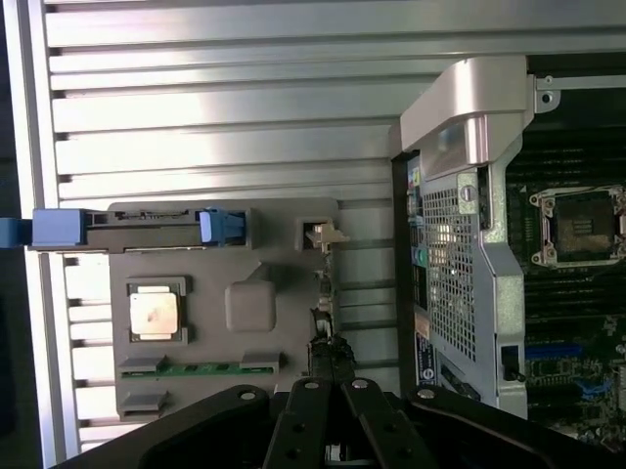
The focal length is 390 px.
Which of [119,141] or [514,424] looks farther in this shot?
[119,141]

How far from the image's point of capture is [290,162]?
1.211 feet

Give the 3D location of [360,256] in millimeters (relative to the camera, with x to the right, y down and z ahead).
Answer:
(47, 17, 375)

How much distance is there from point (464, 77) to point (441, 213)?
10.1 cm

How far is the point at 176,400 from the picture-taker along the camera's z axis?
36.7 centimetres

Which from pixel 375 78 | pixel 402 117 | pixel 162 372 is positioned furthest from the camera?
pixel 375 78

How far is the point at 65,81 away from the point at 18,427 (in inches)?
52.44

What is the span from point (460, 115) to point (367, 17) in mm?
210

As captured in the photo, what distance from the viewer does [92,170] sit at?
0.366m

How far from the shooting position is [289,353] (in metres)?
0.372

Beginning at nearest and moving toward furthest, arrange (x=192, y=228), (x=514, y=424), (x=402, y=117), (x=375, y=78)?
(x=514, y=424) < (x=192, y=228) < (x=402, y=117) < (x=375, y=78)

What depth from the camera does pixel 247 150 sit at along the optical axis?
1.207 ft

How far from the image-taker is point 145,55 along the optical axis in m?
0.362

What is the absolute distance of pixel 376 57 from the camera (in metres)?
0.365

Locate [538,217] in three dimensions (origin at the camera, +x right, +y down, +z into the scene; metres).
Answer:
(0.213, -0.020, 0.359)

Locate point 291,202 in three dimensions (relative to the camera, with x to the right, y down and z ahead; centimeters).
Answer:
(-1.9, -3.4, 36.6)

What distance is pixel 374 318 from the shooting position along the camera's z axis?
1.237 feet

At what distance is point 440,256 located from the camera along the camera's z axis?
28.7cm

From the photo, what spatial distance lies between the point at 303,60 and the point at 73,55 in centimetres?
21.9

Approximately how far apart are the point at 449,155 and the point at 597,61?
0.090 meters

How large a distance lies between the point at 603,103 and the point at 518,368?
18.8 centimetres

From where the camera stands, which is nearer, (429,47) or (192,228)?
(192,228)

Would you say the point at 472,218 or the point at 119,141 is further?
the point at 119,141
